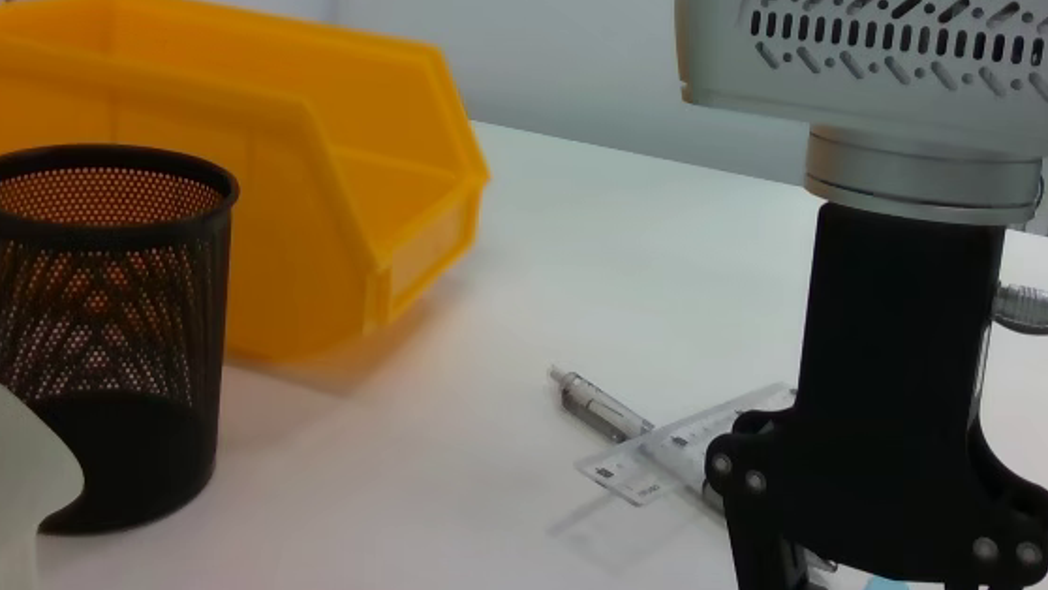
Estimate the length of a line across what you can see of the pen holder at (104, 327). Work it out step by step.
Physical span ≈ 13.0 cm
Edges: (100, 145), (100, 532)
Span in the image = 532 - 145 = 387 px
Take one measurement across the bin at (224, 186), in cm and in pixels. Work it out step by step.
Physical span ≈ 13.0 cm
Edges: (101, 145), (101, 532)
Span in the image = 532 - 145 = 387 px
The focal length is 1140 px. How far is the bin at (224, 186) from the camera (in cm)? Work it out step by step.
Distance = focal length * physical span / span in the image = 1140 * 13.0 / 387 = 38.3 cm
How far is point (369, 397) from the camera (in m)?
0.467
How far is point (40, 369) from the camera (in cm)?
34.7
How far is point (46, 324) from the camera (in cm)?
34.3
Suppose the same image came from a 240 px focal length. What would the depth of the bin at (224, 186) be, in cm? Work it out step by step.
Distance = focal length * physical span / span in the image = 240 * 13.0 / 387 = 8.1 cm
